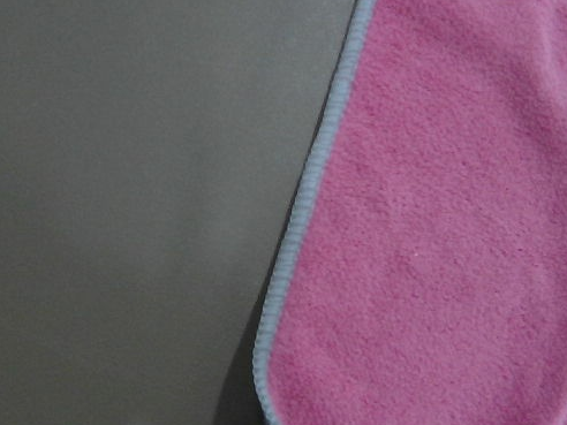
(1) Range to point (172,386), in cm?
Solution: The camera sees point (172,386) at a depth of 15.7cm.
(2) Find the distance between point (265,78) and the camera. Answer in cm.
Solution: The camera is separated from point (265,78) by 17.5cm.
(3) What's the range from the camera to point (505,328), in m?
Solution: In camera coordinates, point (505,328) has a depth of 0.209m.
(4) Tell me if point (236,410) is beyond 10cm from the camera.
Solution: yes
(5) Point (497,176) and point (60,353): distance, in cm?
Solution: Point (60,353) lies at a distance from point (497,176) of about 16.6cm.
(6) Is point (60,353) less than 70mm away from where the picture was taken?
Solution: no
